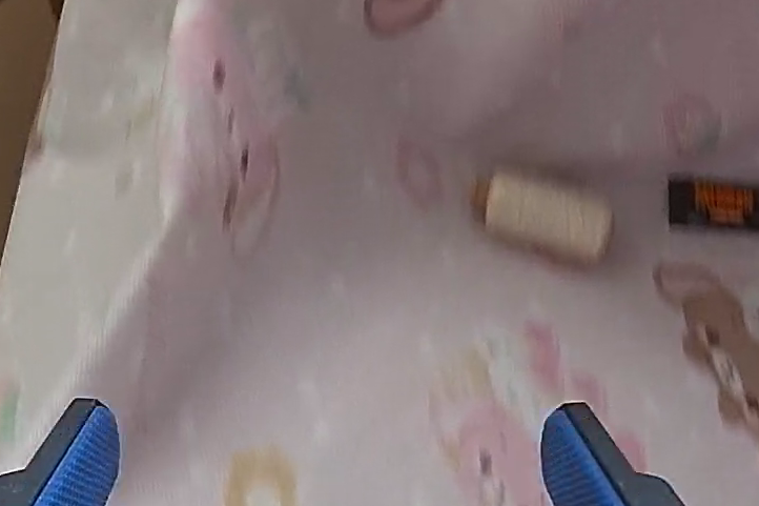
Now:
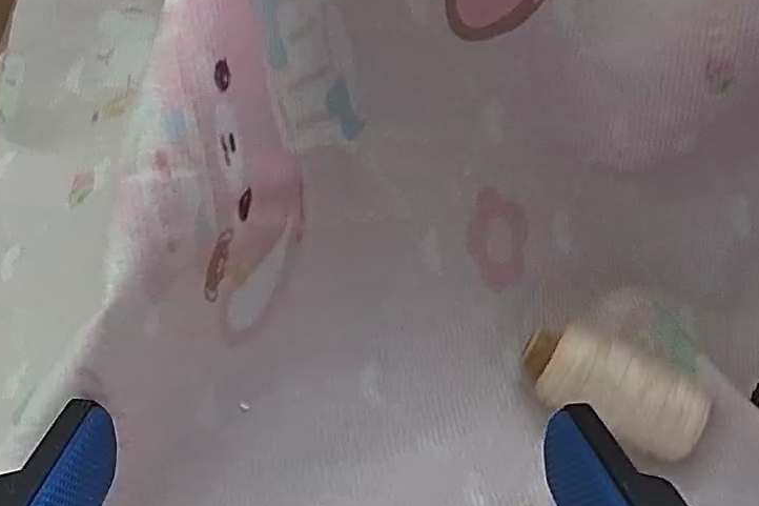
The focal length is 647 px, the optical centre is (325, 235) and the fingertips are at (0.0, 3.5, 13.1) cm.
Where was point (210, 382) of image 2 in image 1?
[229, 293]
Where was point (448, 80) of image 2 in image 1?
[368, 67]
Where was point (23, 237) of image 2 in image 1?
[79, 222]
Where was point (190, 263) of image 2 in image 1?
[207, 202]
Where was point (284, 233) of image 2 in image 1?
[271, 184]
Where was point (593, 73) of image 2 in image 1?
[474, 46]
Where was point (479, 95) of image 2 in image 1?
[391, 75]
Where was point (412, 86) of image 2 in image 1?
[348, 74]
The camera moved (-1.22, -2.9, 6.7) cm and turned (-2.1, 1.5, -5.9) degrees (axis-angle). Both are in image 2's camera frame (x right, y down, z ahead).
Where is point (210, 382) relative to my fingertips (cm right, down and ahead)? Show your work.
Same point in image 1: (229, 293)
Lens distortion: small
Corrected for the turn = (229, 293) rotated by (2.1, -1.5, 5.9) degrees = (208, 258)
Disparity in y = 258 - 382 = -124 px
Pixels from centre = 258 - 235 = 23 px
Depth = (focal length * move down - pixels from centre * move ahead) / disparity = (647 * (-2.9) - 23 * 6.7) / (-124) = (-1876.3 - 154.1) / (-124) = -2030.4 / (-124) = 16.4 cm
Right of the camera = (x - centre x) * depth / focal length = (210 - 325) * 16.4 / 647 = -2.9 cm
Down from the camera = (y - centre y) * depth / focal length = (382 - 235) * 16.4 / 647 = 3.7 cm
Offset = (right, down, depth) - fingertips = (-2.9, 3.7, 16.4) - (0.0, 3.5, 13.1) = (-2.9, 0.2, 3.3) cm
Between the fingers? no
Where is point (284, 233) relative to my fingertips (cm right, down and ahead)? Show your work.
Same point in image 1: (271, 184)
Lens distortion: small
Corrected for the turn = (271, 184) rotated by (2.1, -1.5, 5.9) degrees = (260, 154)
Disparity in y = 154 - 233 = -79 px
Pixels from centre = 154 - 235 = -81 px
Depth = (focal length * move down - pixels from centre * move ahead) / disparity = (647 * (-2.9) - (-81) * 6.7) / (-79) = (-1876.3 - (-542.7)) / (-79) = -1333.6 / (-79) = 16.9 cm
Right of the camera = (x - centre x) * depth / focal length = (284 - 325) * 16.9 / 647 = -1.1 cm
Down from the camera = (y - centre y) * depth / focal length = (233 - 235) * 16.9 / 647 = -0.1 cm
Offset = (right, down, depth) - fingertips = (-1.1, -0.1, 16.9) - (0.0, 3.5, 13.1) = (-1.1, -3.6, 3.8) cm
Between the fingers? no
